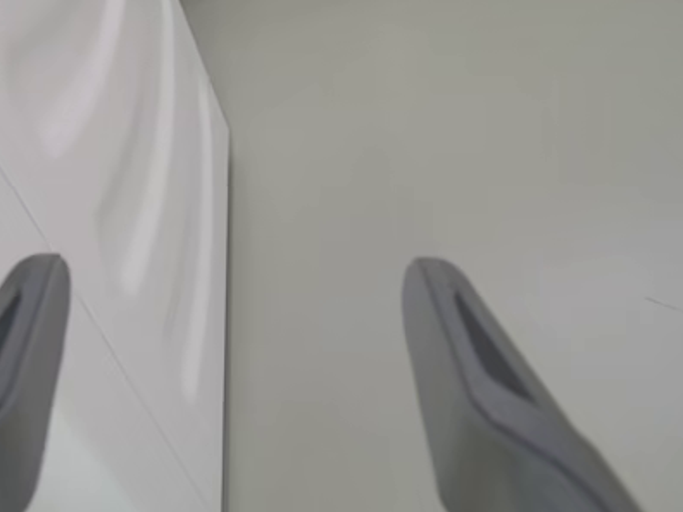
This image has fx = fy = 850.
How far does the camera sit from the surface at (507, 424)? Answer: Somewhere near 0.088 m.
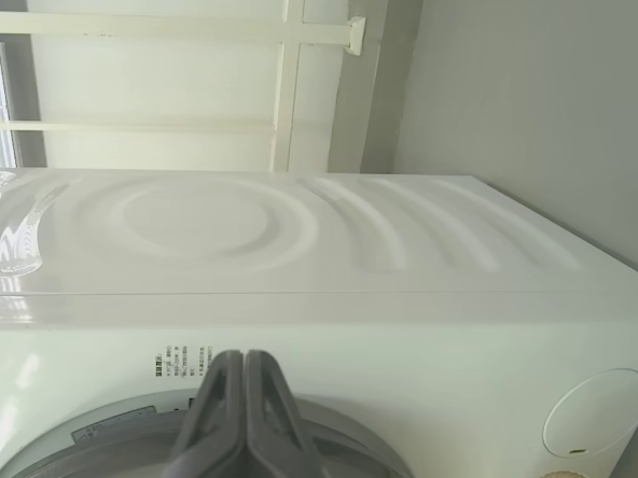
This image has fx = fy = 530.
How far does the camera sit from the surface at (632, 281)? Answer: Somewhere near 0.570 m.
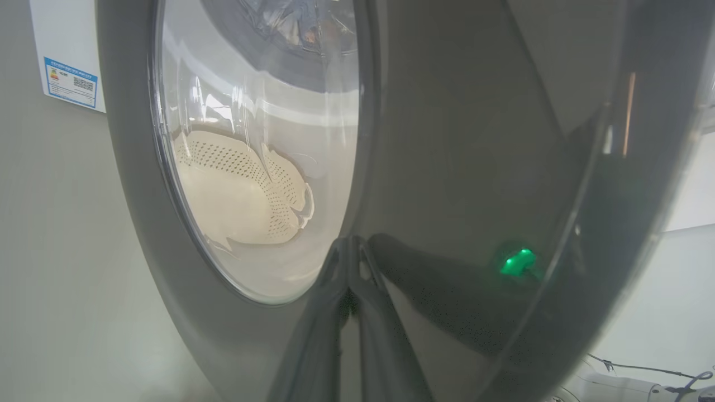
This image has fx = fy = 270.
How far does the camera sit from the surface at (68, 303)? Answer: Somewhere near 0.425 m.
